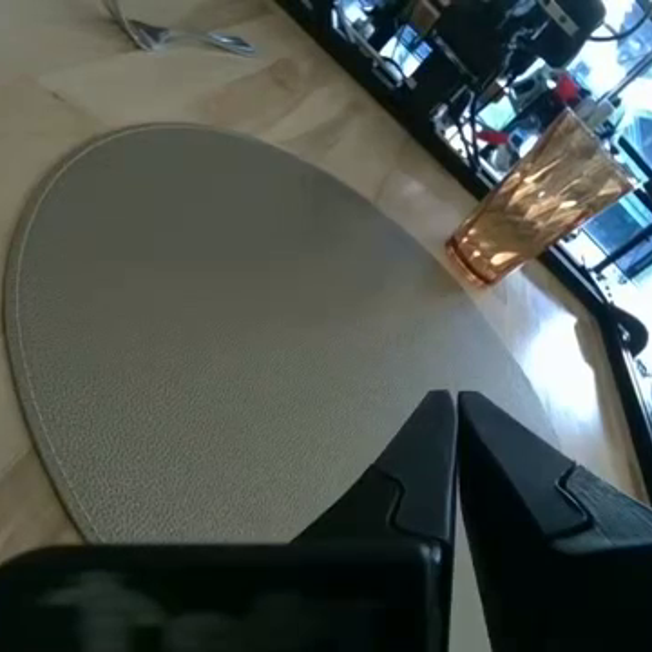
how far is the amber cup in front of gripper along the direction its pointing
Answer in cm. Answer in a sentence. Along where the gripper points, the separation between its tips and the amber cup is 39.1 centimeters.
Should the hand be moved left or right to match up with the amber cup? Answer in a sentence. The lateral correction needed for the amber cup is to the right.
